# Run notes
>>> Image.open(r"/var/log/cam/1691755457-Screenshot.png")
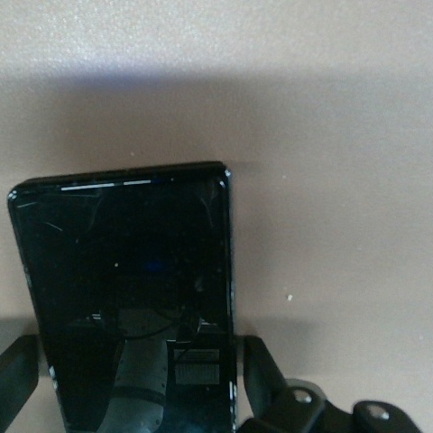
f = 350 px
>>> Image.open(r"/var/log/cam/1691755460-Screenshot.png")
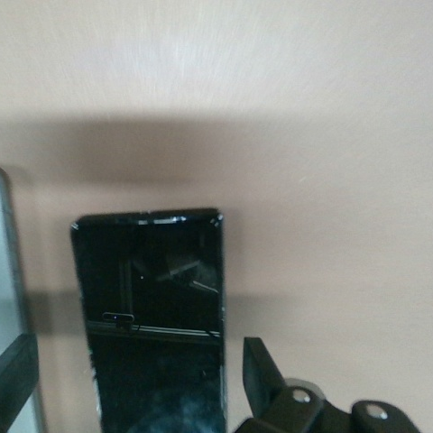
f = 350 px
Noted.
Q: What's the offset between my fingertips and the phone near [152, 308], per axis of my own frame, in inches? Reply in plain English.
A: Travel 0.1 inches to the right, 0.7 inches up and 0.0 inches forward.
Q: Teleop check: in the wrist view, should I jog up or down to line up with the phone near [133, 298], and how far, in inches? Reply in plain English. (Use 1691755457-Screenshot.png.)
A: Should be 1.5 inches up.
